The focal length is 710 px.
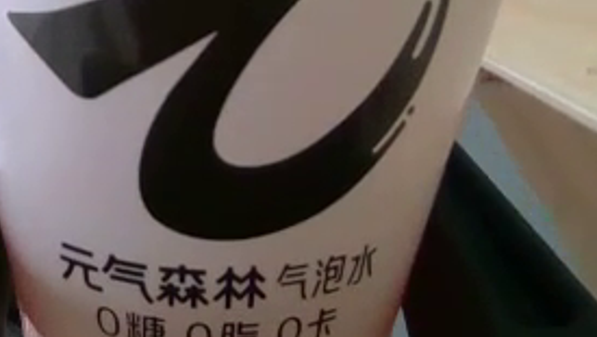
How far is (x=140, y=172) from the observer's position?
0.070m

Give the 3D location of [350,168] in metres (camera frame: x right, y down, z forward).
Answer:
(0.005, 0.000, 0.076)

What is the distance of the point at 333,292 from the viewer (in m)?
0.085

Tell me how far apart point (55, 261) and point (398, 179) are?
4.0 centimetres

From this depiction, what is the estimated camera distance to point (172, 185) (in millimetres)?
71

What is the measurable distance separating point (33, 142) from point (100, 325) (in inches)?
0.99

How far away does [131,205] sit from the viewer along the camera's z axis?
0.072 meters

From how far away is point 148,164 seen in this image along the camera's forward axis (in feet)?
0.229

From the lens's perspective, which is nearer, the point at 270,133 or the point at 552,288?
the point at 270,133

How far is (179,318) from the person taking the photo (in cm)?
8.1

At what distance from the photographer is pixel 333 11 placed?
6.5 cm

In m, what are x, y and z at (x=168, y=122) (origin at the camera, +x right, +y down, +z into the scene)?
(-0.013, -0.004, 0.067)

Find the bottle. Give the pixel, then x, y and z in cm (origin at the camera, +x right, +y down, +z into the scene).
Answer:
(226, 79), at (-0.7, -0.8, 6.6)

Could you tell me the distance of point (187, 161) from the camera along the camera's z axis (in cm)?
7.0
